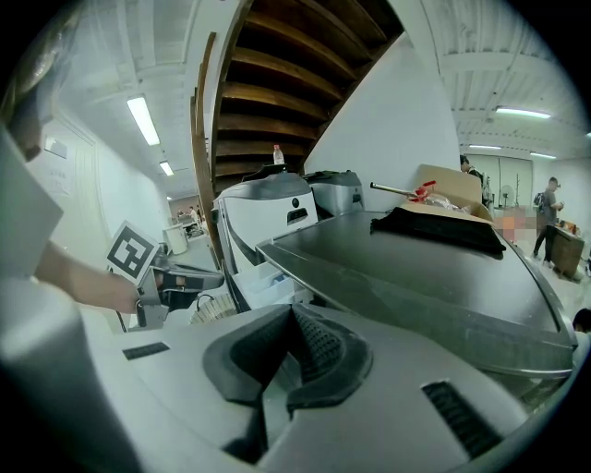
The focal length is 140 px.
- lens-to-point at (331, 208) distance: 113.4cm.
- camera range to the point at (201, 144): 117.3cm.
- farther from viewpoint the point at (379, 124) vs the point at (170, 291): The point at (379, 124).
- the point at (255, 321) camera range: 7.6cm.
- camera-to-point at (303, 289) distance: 19.0cm.
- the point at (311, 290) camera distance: 17.4cm.
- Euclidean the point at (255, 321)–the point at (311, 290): 11.0cm.
